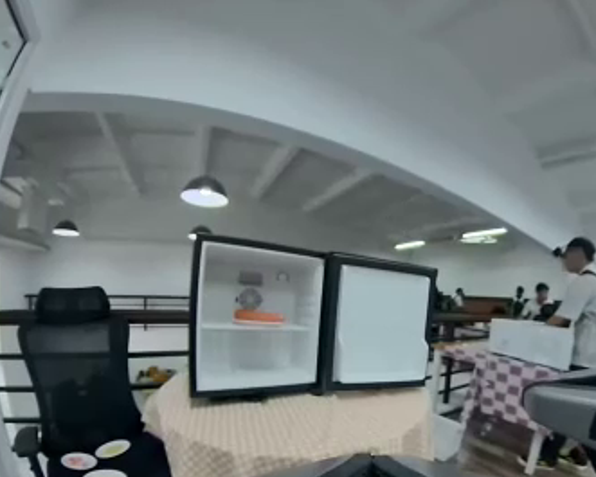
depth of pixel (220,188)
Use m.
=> 3.18
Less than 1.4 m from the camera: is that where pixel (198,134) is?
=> No.
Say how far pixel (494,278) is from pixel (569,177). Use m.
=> 2.38
